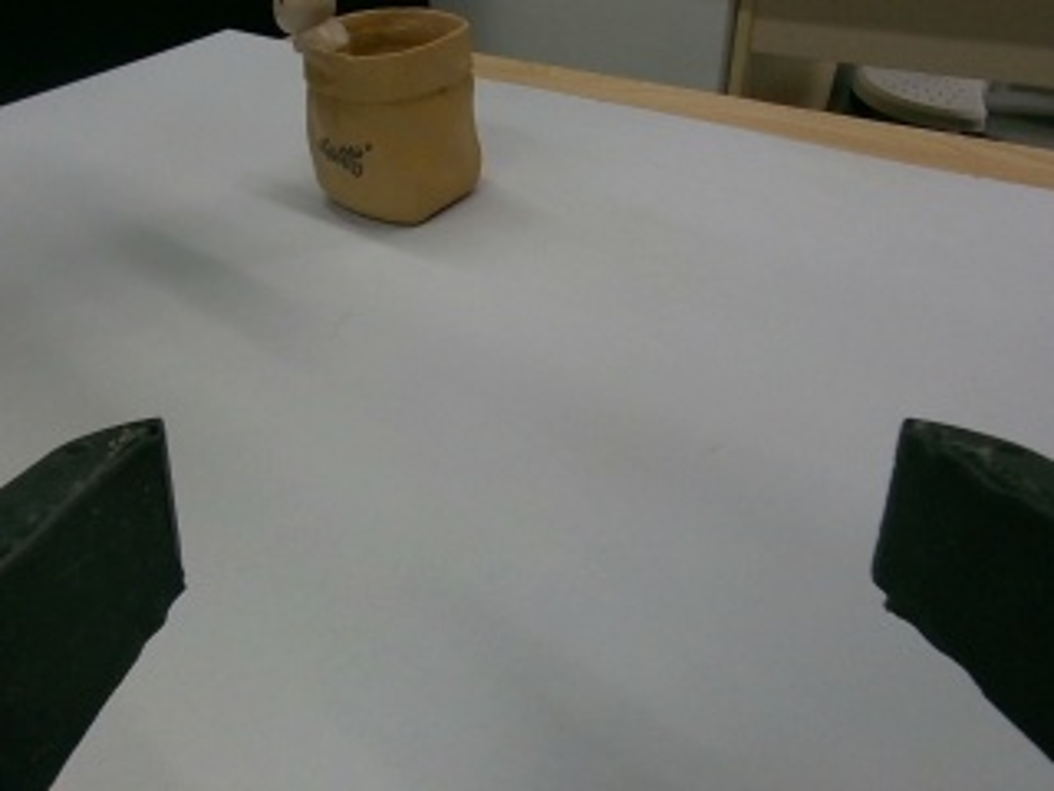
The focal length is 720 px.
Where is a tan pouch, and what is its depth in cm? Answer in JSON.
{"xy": [390, 90], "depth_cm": 29.3}
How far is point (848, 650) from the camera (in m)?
0.16
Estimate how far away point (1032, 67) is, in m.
1.10
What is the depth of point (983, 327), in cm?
24.1
